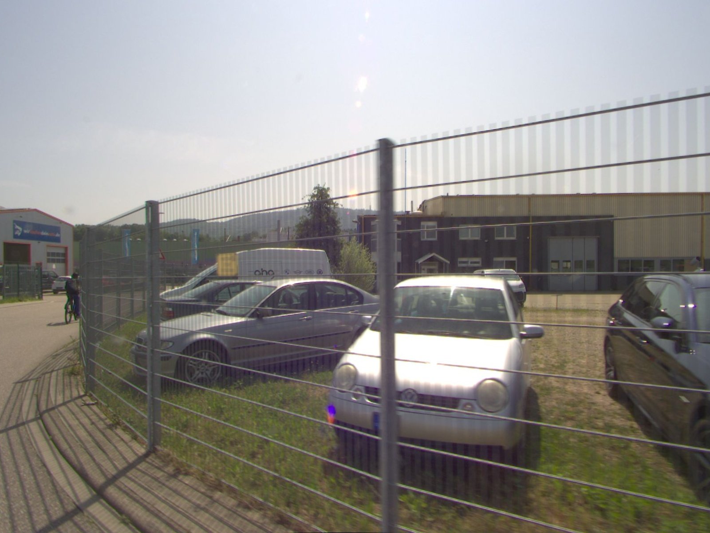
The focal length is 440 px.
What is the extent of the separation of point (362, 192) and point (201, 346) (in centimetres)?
417

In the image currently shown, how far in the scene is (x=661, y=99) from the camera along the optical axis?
1.60m

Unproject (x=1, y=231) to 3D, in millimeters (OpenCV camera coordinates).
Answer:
(-38931, -3757, 46533)

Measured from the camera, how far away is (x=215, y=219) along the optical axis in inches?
120

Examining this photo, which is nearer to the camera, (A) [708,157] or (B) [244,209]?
(A) [708,157]

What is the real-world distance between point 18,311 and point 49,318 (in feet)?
9.95

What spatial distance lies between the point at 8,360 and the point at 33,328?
16.9 feet

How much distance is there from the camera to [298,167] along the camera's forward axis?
8.18ft

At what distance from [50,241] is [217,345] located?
6094 centimetres

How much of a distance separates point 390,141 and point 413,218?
3782 centimetres

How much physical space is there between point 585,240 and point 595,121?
42.4 metres

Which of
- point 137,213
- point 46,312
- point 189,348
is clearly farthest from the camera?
point 46,312

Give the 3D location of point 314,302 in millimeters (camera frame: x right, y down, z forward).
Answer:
(-229, 196, 2445)

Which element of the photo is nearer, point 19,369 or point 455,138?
point 455,138

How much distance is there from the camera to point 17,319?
14.2 metres

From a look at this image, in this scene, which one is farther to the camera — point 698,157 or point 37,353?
point 37,353

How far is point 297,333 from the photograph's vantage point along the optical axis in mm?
6407

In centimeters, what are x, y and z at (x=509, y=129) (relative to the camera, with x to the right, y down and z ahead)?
(65, -55, 187)

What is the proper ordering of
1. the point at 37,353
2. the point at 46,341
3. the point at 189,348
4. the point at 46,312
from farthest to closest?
1. the point at 46,312
2. the point at 46,341
3. the point at 37,353
4. the point at 189,348

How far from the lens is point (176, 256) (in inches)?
131

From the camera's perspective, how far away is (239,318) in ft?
19.7

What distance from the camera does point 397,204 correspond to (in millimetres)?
2133

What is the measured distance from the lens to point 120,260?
447 cm
